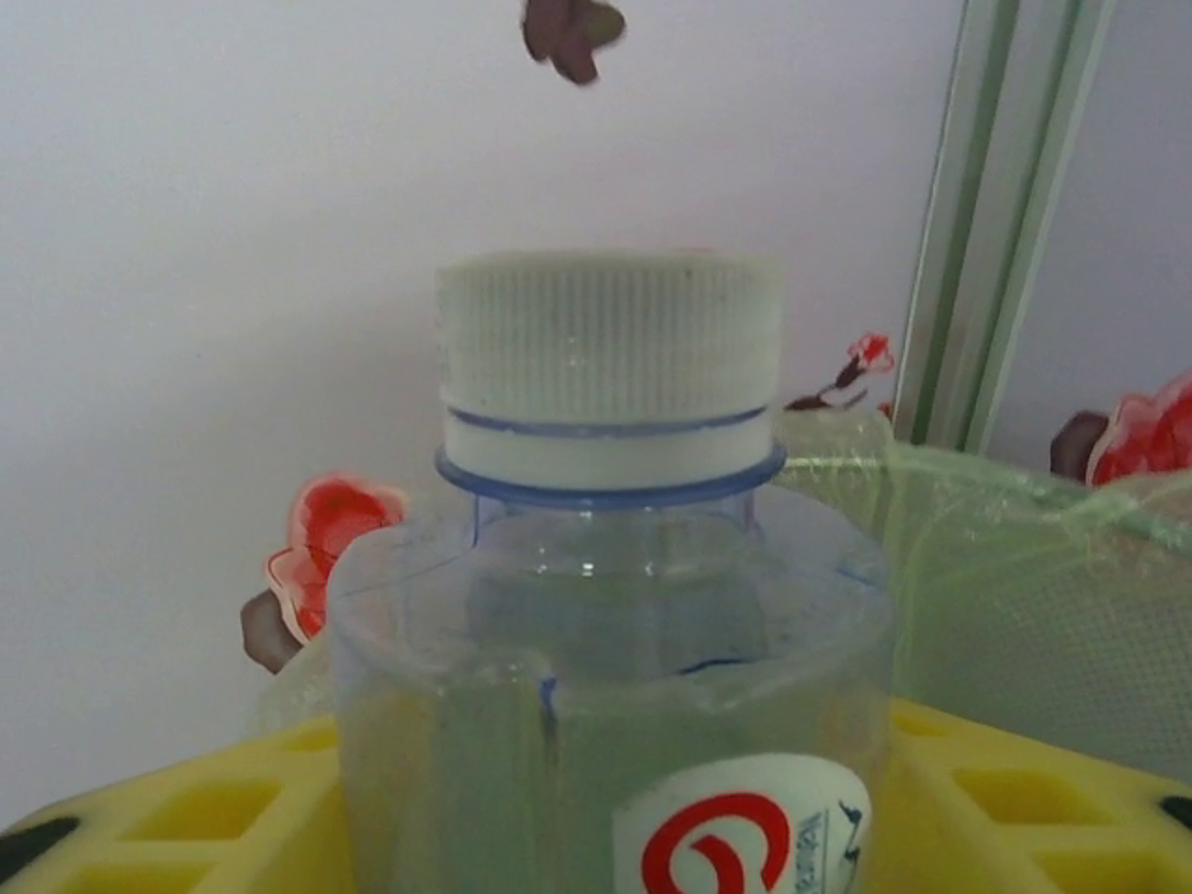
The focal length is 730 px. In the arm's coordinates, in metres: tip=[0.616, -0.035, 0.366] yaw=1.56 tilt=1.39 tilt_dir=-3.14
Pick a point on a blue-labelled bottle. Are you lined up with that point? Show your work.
Blue-labelled bottle: pixel (615, 675)
Where the gripper would land, going straight down: (614, 732)
Gap right in the picture ~ 0.003 m
Gap up in the picture ~ -0.015 m (measured in the arm's xy plane; from this camera angle, the point appears above the landing spot)
Picture right, in the arm's axes = (cos(yaw), sin(yaw)) = (cos(1.56), sin(1.56)) = (0.011, 1.000)
Picture up, in the arm's axes = (-sin(yaw), cos(yaw)) = (-1.000, 0.011)
Move = gap right * picture right + gap up * picture up = 0.003 * (0.011, 1.000) + (-0.015) * (-1.000, 0.011) = (0.015, 0.003) m
Target = tip + move = (0.616, -0.035) + (0.015, 0.003) = (0.631, -0.032) m
Distance to move = sqrt(0.015**2 + 0.003**2) = 0.015 m
Lined up (within 0.02 m)? 0.015 < 0.02, so yes
